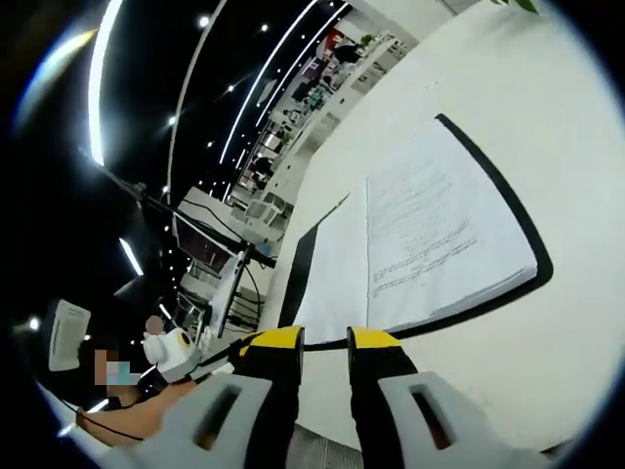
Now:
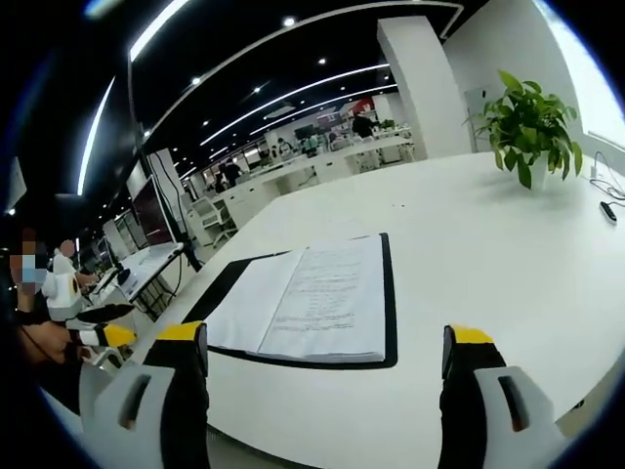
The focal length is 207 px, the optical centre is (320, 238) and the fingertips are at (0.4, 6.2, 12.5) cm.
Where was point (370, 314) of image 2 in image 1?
[488, 212]
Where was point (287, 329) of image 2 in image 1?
[392, 286]
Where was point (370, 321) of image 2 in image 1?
[494, 222]
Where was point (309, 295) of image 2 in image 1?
[395, 228]
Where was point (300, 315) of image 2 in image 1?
[398, 258]
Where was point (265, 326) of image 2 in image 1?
[363, 294]
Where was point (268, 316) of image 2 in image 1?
[362, 278]
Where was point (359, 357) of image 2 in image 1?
[508, 283]
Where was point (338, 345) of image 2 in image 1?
[469, 278]
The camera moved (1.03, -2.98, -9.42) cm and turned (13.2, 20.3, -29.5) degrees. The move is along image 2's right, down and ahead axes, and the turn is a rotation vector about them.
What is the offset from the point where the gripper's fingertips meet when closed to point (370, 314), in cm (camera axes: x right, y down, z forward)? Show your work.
Same point in image 1: (488, 212)
Lens distortion: too large to triangulate
Estimated depth ≈ 27.0 cm
Right of the camera ≈ 7.0 cm
Down from the camera ≈ 10.6 cm
Offset = (right, down, depth) − fingertips = (7.0, 10.6, 27.0) − (0.4, 6.2, 12.5) = (6.6, 4.4, 14.5) cm
Between the fingers? no
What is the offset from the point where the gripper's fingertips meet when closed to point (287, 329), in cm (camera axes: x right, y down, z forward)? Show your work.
Same point in image 1: (392, 286)
Lens distortion: too large to triangulate
Estimated depth ≈ 29.4 cm
Right of the camera ≈ -5.1 cm
Down from the camera ≈ 14.0 cm
Offset = (right, down, depth) − fingertips = (-5.1, 14.0, 29.4) − (0.4, 6.2, 12.5) = (-5.5, 7.8, 16.9) cm
Between the fingers? no
